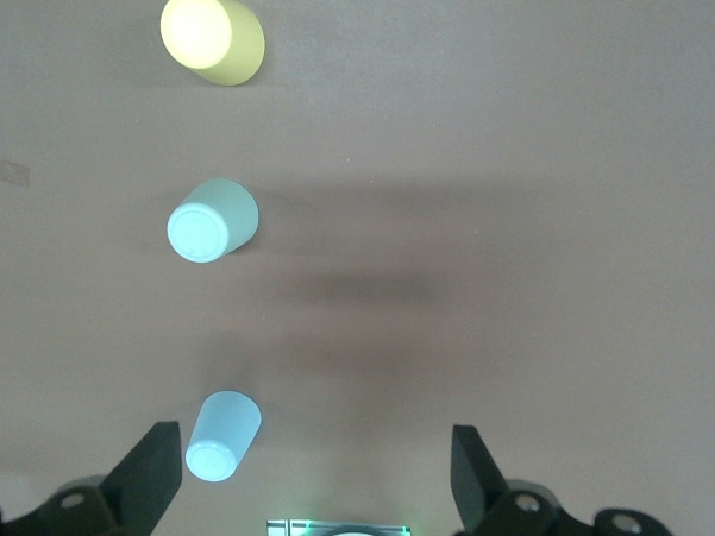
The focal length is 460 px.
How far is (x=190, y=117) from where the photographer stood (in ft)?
1.50

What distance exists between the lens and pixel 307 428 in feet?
1.90

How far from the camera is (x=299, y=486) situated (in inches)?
24.10

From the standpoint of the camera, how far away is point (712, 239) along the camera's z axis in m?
0.49

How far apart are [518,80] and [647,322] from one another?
310 mm

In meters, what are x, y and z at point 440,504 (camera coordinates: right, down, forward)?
(0.112, 0.319, 0.618)

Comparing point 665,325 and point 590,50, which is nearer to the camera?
point 590,50

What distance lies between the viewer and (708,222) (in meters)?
0.48

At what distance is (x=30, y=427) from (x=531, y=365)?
2.094 feet

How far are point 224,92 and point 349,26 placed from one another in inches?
5.34

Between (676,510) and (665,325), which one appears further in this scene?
(676,510)

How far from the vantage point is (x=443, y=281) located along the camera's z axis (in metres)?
0.51

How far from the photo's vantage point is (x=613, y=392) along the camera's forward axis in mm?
554

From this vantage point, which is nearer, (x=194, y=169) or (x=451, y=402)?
(x=194, y=169)

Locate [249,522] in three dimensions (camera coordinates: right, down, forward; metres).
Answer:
(-0.151, 0.356, 0.636)

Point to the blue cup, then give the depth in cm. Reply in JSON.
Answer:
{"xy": [223, 435], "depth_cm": 50.0}

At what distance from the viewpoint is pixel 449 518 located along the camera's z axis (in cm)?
62.6

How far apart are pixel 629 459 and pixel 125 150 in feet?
2.31
